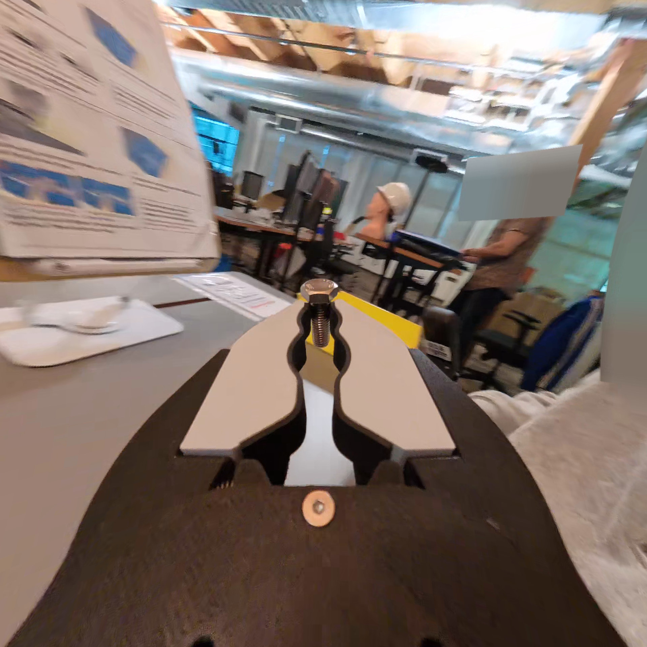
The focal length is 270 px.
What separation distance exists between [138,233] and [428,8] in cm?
296.5

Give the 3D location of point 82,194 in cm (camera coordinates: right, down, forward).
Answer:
(-28.1, -15.0, 31.6)

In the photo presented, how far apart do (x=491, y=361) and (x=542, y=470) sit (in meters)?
3.925

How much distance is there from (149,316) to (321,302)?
0.511 m

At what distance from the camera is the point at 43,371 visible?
13.16 inches

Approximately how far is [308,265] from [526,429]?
3571 millimetres

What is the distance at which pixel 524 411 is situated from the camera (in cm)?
44.5

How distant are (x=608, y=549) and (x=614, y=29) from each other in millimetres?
3058

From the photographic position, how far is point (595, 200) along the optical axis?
444.6cm

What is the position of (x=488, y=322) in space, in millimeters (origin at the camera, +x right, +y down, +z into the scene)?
(1375, -10, 2267)

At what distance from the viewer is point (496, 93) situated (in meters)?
3.517

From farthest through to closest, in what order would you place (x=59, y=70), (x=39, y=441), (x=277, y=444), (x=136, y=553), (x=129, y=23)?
(x=129, y=23) → (x=59, y=70) → (x=39, y=441) → (x=277, y=444) → (x=136, y=553)

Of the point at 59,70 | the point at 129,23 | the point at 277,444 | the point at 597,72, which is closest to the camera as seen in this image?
the point at 277,444

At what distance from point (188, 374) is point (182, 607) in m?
0.419

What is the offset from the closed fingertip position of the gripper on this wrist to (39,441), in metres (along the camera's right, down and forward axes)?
(-0.271, 0.123, 0.117)

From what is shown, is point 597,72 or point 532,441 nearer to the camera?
point 532,441

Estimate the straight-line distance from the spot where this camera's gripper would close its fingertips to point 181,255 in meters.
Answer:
0.387

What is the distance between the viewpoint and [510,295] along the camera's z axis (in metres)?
2.011

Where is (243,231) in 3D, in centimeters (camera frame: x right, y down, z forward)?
(-74.9, -85.6, 252.9)

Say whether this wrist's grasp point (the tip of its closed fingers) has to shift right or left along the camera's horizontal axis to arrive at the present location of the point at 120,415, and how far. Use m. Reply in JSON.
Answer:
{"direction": "left", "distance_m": 0.233}

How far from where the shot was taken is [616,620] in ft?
0.638

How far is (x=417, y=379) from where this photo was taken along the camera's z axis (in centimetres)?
8.3

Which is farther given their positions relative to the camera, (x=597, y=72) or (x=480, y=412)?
(x=597, y=72)

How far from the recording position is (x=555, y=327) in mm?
1963

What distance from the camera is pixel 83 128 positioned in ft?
1.048

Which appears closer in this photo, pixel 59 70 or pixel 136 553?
pixel 136 553

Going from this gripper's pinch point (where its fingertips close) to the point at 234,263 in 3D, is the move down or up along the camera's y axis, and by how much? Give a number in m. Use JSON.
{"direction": "up", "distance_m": 0.862}
